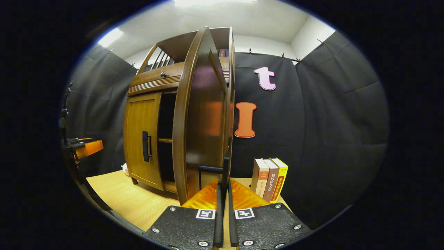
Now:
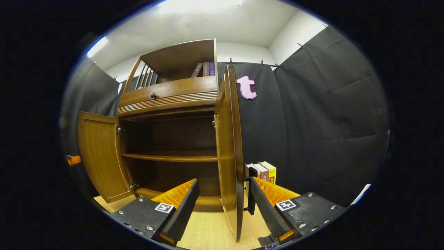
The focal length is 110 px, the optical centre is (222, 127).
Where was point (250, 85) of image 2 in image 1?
[269, 76]
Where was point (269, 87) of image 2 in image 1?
[289, 81]
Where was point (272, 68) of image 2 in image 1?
[294, 63]
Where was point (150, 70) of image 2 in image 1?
[166, 56]
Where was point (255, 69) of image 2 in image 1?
[275, 61]
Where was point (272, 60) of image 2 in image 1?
[293, 55]
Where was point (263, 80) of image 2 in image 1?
[283, 72]
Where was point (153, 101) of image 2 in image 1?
[163, 80]
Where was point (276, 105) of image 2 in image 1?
[296, 100]
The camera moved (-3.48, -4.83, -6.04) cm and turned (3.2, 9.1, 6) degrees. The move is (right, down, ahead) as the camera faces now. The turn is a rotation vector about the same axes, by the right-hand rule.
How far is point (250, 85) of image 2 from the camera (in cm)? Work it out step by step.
In image 1: (269, 76)
Lens distortion: too large to triangulate
Depth by eye ≈ 104.0 cm
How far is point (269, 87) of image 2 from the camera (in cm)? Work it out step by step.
In image 1: (289, 81)
Lens distortion: too large to triangulate
Depth by eye ≈ 103.6 cm
